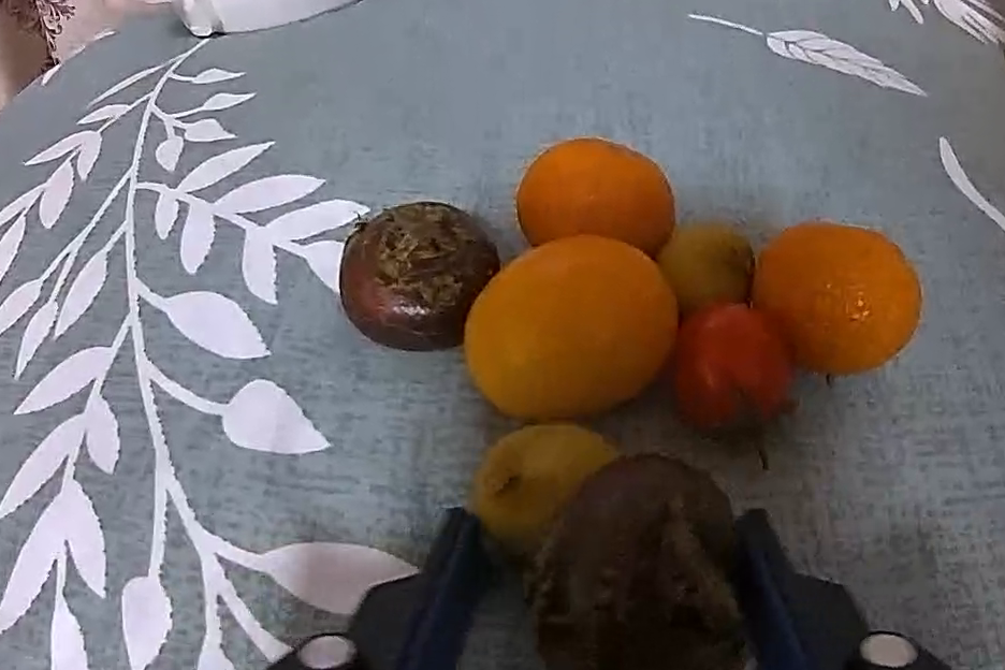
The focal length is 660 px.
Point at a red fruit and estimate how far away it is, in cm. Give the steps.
Position in the image: (728, 368)
Edges: (733, 303), (733, 428)
Size in pixels = 428 - 303 = 125 px
Physical size ≈ 2.6 cm
Depth = focal length × physical size / size in pixels = 660 × 2.6 / 125 = 13.7 cm
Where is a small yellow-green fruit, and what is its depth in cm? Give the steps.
Position in the image: (540, 481)
Edges: (485, 529), (577, 425)
Size in pixels = √((577 - 485)² + (529 - 425)²) = 139 px
Physical size ≈ 2.5 cm
Depth = focal length × physical size / size in pixels = 660 × 2.5 / 139 = 11.9 cm
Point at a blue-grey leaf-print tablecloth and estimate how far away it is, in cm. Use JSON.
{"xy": [986, 519], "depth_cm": 13.1}
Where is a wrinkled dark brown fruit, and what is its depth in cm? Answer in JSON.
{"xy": [637, 583], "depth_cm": 9.1}
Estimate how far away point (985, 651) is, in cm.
11.1
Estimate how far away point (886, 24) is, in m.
0.307
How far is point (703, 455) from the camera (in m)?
0.141
